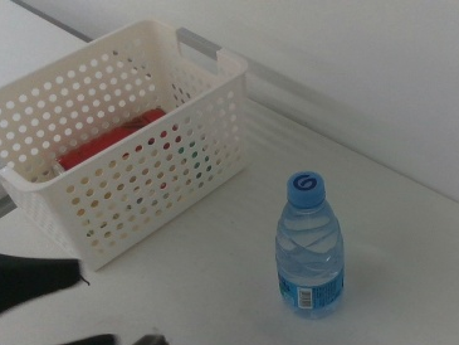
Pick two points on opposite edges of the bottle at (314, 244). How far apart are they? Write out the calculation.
Actual size ≈ 6.0 cm
Edges: (276, 244), (342, 244)
Size in the image = 342 - 276 = 66 px
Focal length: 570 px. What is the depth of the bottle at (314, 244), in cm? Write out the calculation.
Distance from the camera = focal length * actual size / size in the image = 570 * 6.0 / 66 = 51.8 cm
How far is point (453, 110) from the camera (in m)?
0.61
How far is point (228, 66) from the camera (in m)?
0.64
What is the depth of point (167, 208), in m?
0.65
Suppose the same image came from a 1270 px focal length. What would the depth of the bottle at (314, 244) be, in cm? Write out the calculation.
Distance from the camera = focal length * actual size / size in the image = 1270 * 6.0 / 66 = 115.5 cm
